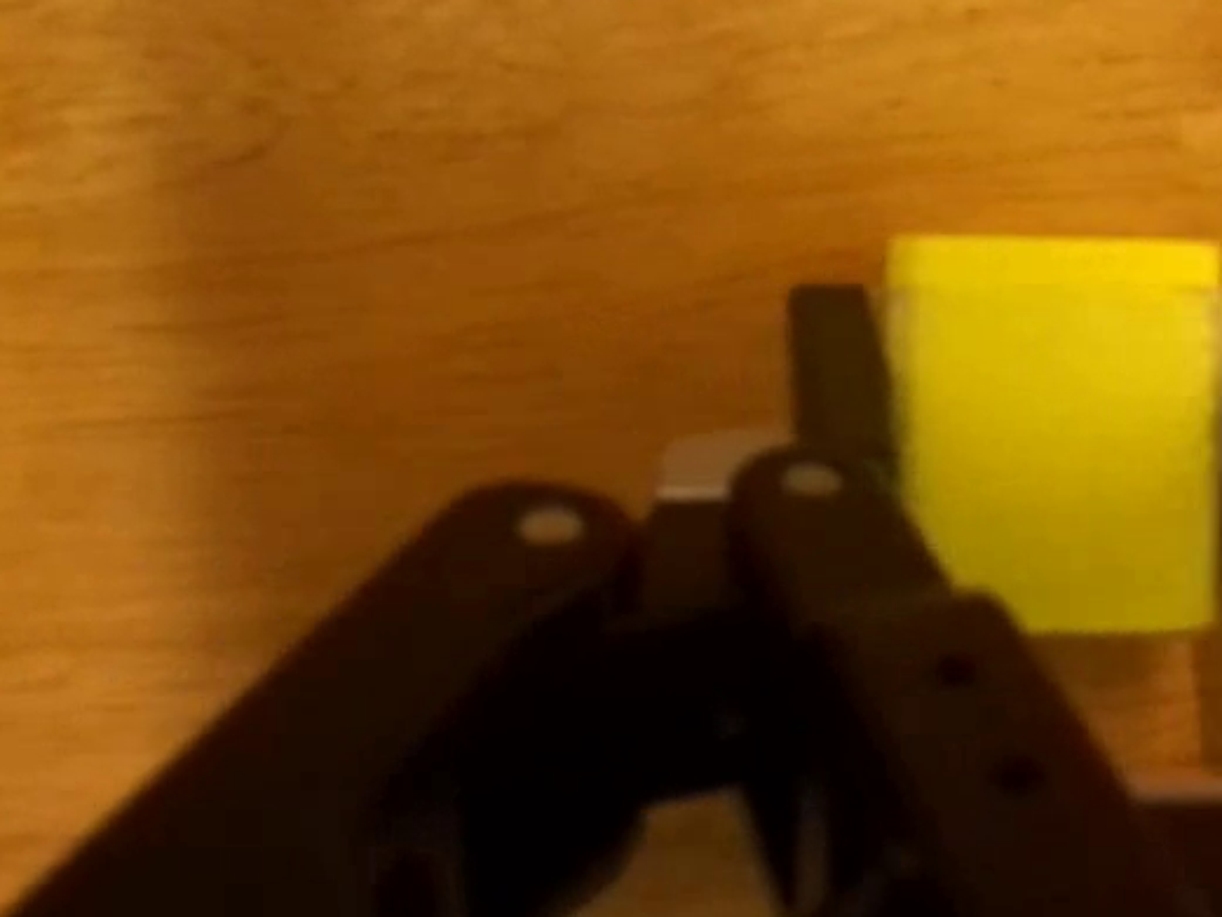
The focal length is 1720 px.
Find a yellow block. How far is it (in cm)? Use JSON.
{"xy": [1058, 442], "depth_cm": 15.3}
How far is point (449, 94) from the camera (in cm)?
18.4
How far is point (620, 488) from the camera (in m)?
0.184
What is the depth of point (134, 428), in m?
0.183
